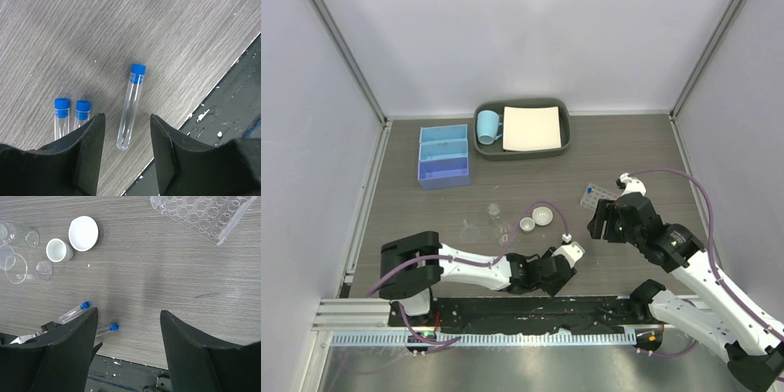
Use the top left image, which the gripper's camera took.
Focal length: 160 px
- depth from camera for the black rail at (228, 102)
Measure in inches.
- 6.3 inches
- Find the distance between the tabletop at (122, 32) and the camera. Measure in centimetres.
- 14.7 centimetres
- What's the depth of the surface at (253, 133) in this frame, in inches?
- 6.5 inches
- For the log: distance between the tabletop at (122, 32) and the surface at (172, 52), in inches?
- 2.0 inches
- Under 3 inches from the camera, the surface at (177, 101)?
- no
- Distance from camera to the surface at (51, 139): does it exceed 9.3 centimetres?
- yes
